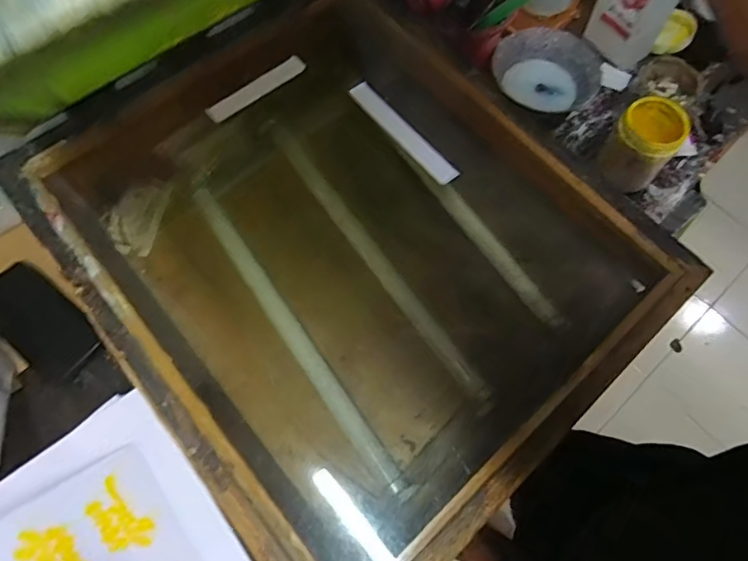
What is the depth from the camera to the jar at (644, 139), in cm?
69.1
